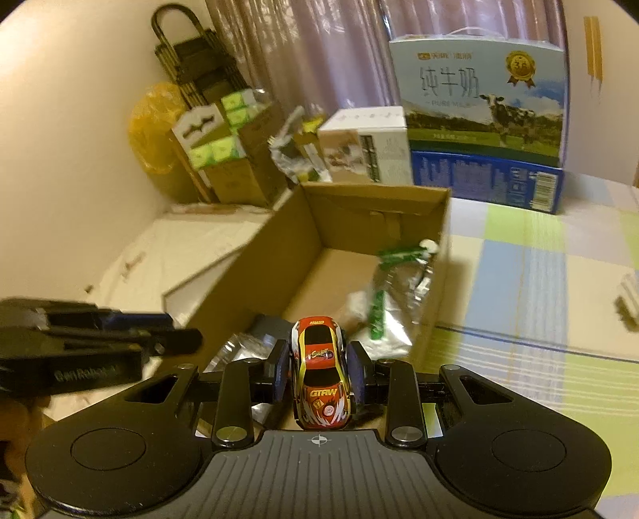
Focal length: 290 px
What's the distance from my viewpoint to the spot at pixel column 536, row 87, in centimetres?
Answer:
roughly 28.0 cm
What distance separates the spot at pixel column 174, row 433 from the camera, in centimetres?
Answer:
roughly 5.3 cm
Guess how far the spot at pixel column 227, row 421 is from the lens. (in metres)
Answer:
roughly 0.061 m
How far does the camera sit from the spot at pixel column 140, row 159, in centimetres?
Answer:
roughly 131.1 cm
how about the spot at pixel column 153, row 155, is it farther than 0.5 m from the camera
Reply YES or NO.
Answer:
YES
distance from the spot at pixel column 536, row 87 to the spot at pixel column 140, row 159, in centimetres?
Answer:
roughly 167.7 cm
